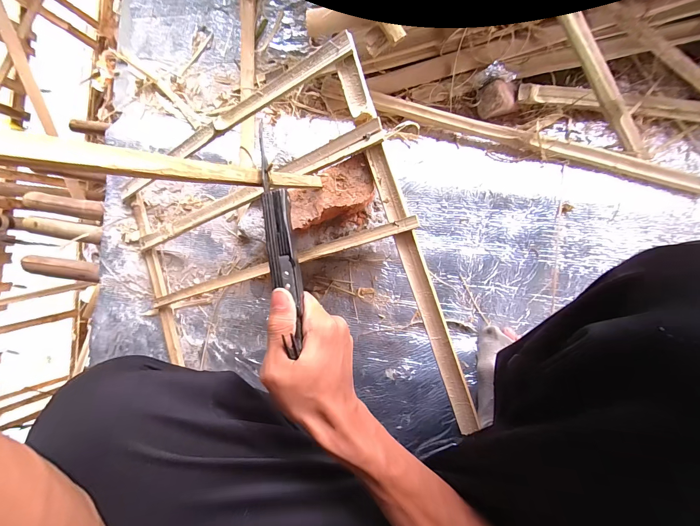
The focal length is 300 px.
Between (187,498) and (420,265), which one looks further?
(420,265)

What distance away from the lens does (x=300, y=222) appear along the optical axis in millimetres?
404

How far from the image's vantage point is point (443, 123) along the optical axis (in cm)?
50.6

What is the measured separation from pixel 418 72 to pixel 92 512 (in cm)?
64.3

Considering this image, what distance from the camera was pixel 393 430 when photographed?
51.2 centimetres

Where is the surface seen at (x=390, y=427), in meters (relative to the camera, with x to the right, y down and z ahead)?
(0.068, 0.278, 0.513)

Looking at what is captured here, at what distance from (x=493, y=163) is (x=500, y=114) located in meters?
0.08

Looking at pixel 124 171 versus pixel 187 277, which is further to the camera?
pixel 187 277

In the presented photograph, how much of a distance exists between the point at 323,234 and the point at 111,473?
1.074 ft

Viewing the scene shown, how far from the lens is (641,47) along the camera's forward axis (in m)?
0.44

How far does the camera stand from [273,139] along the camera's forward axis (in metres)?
0.56

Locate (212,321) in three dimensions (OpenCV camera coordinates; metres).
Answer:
(-0.261, 0.111, 0.575)

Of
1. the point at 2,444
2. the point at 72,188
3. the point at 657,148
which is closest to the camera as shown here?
the point at 2,444

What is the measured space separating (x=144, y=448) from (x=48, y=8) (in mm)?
1455

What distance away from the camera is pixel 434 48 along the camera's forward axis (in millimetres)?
494

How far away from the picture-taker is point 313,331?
0.26 meters

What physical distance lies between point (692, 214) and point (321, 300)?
570 millimetres

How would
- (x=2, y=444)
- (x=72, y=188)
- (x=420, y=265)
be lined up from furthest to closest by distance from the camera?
(x=72, y=188) > (x=420, y=265) > (x=2, y=444)

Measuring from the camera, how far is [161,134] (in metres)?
0.59

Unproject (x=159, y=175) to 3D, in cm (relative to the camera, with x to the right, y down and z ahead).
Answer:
(-12.9, -5.9, 20.4)

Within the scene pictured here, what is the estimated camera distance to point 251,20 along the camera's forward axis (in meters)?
0.56

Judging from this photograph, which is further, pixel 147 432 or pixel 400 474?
pixel 400 474

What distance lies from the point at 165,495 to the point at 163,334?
424mm
